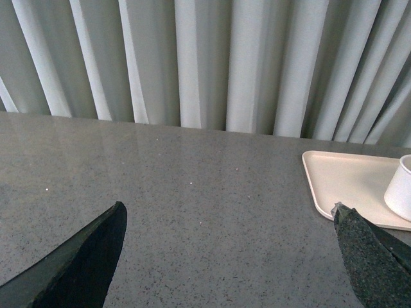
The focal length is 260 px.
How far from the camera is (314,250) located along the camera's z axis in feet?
1.225

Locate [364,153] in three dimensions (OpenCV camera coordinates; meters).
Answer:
(0.388, -0.012, 0.619)

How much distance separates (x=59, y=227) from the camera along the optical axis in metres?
0.401

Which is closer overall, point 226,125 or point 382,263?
point 382,263

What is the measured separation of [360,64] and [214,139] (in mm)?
371

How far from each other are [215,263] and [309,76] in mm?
469

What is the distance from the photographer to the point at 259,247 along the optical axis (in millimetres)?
375

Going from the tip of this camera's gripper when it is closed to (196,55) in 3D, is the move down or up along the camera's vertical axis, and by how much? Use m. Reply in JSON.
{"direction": "up", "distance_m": 0.257}

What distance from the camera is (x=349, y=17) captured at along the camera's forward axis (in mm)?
516

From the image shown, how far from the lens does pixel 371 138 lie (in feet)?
2.166

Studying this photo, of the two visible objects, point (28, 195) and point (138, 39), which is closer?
point (28, 195)

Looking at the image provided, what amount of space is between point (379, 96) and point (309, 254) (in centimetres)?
43.6

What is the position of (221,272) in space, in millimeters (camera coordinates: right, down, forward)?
(21, 152, 339)

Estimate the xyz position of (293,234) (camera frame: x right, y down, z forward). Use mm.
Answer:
(138, 119, 398)

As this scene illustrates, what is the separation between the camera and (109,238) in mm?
84

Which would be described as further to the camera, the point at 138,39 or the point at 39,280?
the point at 138,39

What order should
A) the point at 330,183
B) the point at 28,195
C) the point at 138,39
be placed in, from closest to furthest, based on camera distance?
the point at 28,195, the point at 330,183, the point at 138,39

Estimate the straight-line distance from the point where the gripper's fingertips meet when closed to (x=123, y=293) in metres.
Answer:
0.277

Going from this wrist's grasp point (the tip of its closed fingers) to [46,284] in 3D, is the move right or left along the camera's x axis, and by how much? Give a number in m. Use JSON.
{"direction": "left", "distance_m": 0.046}

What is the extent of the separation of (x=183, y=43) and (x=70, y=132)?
1.254 ft

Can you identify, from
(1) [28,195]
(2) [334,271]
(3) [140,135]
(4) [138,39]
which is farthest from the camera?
(3) [140,135]

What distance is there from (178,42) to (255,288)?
0.524m

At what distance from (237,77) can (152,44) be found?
218mm

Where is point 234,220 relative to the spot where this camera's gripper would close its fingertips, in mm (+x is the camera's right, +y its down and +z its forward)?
(40, 81, 319)

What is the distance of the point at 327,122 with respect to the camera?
2.132ft

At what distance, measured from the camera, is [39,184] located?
492 millimetres

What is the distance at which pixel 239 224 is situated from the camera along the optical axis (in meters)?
0.414
